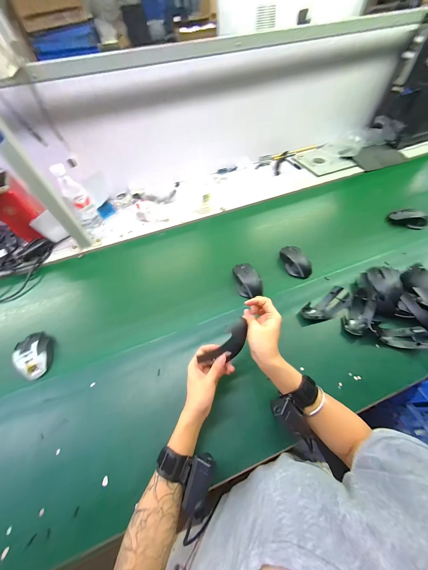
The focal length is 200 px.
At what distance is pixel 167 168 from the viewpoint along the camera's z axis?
94.7 cm

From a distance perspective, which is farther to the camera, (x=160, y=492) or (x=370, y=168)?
(x=370, y=168)

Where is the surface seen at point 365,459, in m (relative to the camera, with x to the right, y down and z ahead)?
(0.176, 0.203, 0.232)

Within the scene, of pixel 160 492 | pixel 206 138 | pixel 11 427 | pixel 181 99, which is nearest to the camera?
pixel 160 492

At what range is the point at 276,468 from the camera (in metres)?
0.276

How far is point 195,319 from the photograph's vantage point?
1145 millimetres

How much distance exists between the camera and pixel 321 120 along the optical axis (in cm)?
104.6

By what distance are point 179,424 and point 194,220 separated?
64.9 cm

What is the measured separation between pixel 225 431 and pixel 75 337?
2.015 ft

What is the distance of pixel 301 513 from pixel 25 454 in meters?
0.501

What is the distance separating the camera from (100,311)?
2.920ft

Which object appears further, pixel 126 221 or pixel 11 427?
pixel 126 221

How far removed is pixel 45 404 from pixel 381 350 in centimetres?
74.9

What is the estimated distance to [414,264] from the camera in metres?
0.517

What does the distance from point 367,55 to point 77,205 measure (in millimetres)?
1288

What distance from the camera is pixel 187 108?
80.5 centimetres

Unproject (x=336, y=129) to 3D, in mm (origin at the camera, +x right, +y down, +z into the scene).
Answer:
(631, -804, 1029)

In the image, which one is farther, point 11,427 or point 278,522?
point 11,427

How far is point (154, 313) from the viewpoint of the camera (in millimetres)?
1073

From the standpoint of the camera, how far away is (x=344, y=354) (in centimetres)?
45.2

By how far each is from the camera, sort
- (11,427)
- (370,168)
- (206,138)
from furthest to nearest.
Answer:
(370,168), (206,138), (11,427)

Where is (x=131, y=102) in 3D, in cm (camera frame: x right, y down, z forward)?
(-31.2, -68.7, 75.0)
